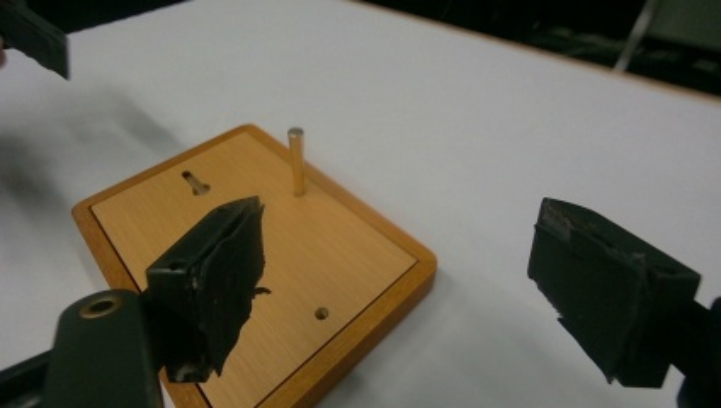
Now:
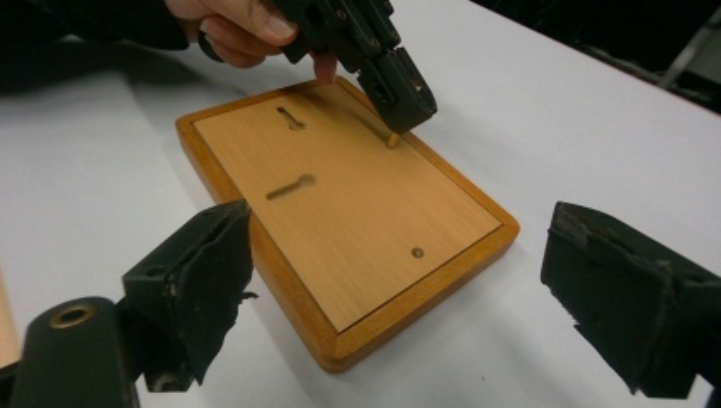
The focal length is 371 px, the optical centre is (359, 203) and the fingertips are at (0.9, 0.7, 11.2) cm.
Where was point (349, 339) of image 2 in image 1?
out of view
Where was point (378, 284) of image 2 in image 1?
[276, 361]
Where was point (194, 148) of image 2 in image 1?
[88, 236]
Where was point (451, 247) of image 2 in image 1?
[359, 299]
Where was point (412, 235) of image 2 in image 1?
[316, 293]
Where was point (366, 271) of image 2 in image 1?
[263, 347]
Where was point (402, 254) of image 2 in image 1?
[304, 318]
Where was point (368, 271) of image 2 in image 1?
[265, 346]
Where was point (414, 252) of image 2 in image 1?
[317, 313]
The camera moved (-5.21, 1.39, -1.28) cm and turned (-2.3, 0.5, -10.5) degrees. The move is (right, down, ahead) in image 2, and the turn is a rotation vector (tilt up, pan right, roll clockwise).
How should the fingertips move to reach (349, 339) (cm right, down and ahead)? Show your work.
In image 1: out of view, so can't triangulate
Estimated depth ≈ 14.2 cm
Right of the camera = (x − centre x) × depth / focal length = (349 − 359) × 14.2 / 371 = -0.4 cm
Down from the camera = (y − centre y) × depth / focal length = (339 − 203) × 14.2 / 371 = 5.2 cm
Offset = (right, down, depth) − fingertips = (-0.4, 5.2, 14.2) − (0.9, 0.7, 11.2) = (-1.3, 4.5, 3.0) cm
Would the fingertips close on that exact spot? no
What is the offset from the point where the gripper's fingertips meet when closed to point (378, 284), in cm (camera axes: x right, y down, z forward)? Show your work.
In image 1: (276, 361)
Lens distortion: small
With the camera's turn undone = (276, 361) rotated by (2.3, -0.5, 10.5) degrees = (248, 326)
Shift in x = 248 − 378 = -130 px
Pixels from centre = 248 − 359 = -111 px
Depth = (focal length × move right − pixels from centre × move ahead) / shift = (371 × (-5.21) − (-111) × (-1.28)) / (-130) = (-1932.91 − 142.08) / (-130) = -2074.99 / (-130) = 16.0 cm
Right of the camera = (x − centre x) × depth / focal length = (378 − 359) × 16.0 / 371 = 0.8 cm
Down from the camera = (y − centre y) × depth / focal length = (284 − 203) × 16.0 / 371 = 3.5 cm
Offset = (right, down, depth) − fingertips = (0.8, 3.5, 16.0) − (0.9, 0.7, 11.2) = (-0.1, 2.8, 4.8) cm
Would the fingertips close on that exact spot? no
